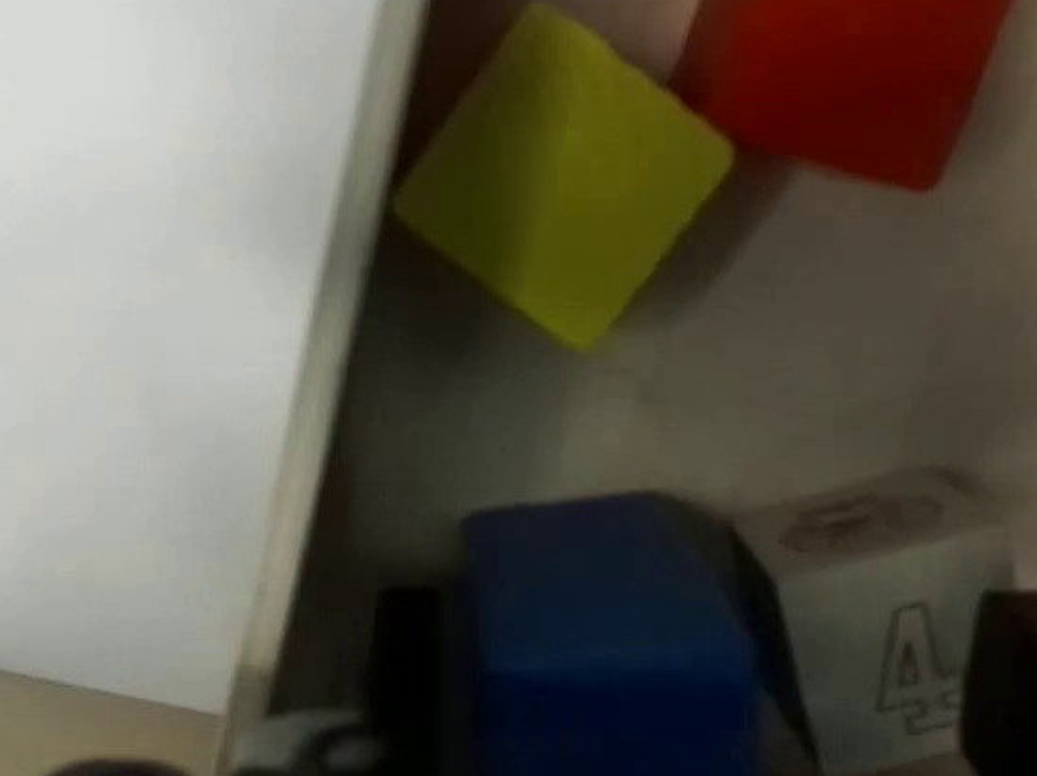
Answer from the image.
Input: the yellow block at 569,178, width
Tell me briefly.
Output: Best guess: 3.1 cm.
Input: How far into the scene is the red block at 883,33, counting from the camera? Tell me briefly.
Output: 15.9 cm from the camera.
Input: Camera distance of the blue block at 618,710? Answer in a sentence.
Output: The depth is 15.3 cm.
Input: Please tell me the depth of the yellow block at 569,178 as seen from the camera. Answer in a sentence.
Output: I'd say 16.2 cm.
